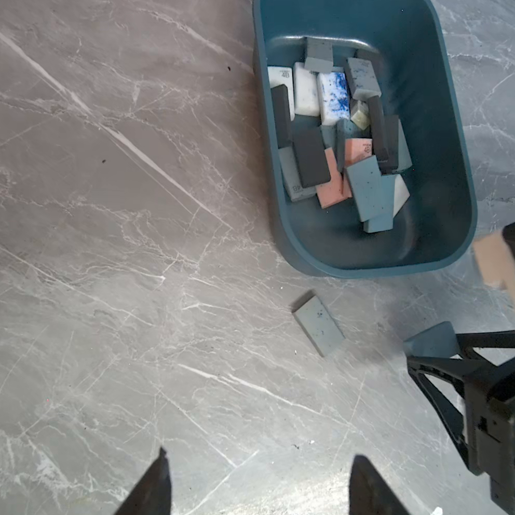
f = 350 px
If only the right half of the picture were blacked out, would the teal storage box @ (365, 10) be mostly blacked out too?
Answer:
Yes.
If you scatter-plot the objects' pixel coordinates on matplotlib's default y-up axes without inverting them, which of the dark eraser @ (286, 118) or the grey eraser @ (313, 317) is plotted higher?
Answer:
The grey eraser.
